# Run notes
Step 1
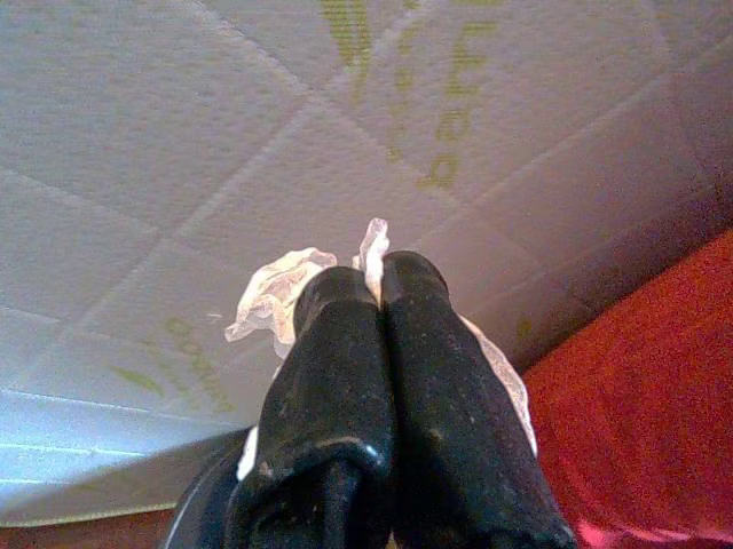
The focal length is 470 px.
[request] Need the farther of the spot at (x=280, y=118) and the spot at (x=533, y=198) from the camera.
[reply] The spot at (x=533, y=198)
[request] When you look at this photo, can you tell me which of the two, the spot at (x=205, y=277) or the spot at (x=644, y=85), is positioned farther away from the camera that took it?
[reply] The spot at (x=205, y=277)
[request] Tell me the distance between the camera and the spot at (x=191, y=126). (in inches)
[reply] Roughly 7.0 inches
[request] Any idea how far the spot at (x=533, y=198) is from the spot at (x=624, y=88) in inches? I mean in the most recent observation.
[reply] Roughly 2.7 inches
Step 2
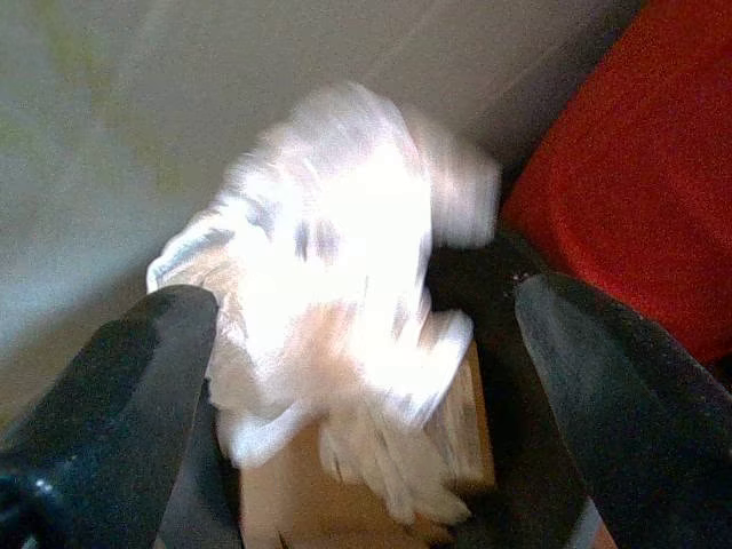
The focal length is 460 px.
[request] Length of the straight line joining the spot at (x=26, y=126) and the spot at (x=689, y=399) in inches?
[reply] Roughly 9.4 inches
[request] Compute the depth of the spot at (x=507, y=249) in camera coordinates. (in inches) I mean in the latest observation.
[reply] Roughly 13.8 inches
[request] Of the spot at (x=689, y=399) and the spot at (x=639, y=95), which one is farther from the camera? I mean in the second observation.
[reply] The spot at (x=639, y=95)
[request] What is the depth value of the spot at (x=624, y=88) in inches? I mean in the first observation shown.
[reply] Roughly 7.9 inches
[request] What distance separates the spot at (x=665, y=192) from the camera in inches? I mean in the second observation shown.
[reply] Roughly 9.9 inches
